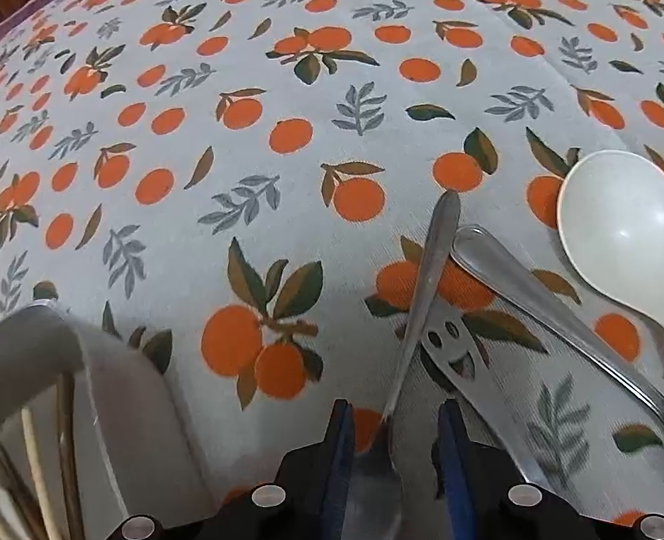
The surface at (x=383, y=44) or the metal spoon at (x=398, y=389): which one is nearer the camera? The metal spoon at (x=398, y=389)
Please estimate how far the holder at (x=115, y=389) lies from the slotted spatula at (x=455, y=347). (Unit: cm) 11.1 centimetres
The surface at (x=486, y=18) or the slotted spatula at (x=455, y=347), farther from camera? The surface at (x=486, y=18)
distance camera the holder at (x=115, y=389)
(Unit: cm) 11.2 centimetres
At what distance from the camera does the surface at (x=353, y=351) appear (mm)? 150 millimetres
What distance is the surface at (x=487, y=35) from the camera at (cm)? 21.7 centimetres
